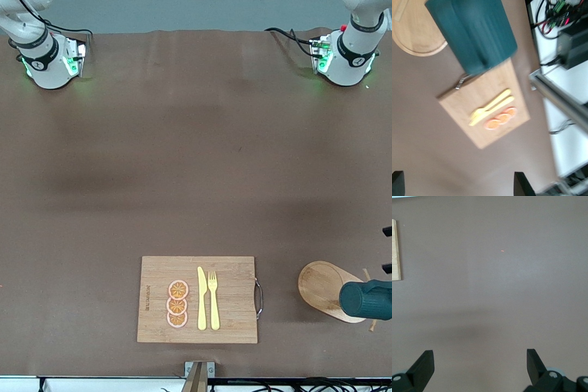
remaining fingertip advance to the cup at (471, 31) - 6 centimetres
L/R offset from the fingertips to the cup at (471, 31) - right 1 centimetre
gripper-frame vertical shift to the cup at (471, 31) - up 15 centimetres
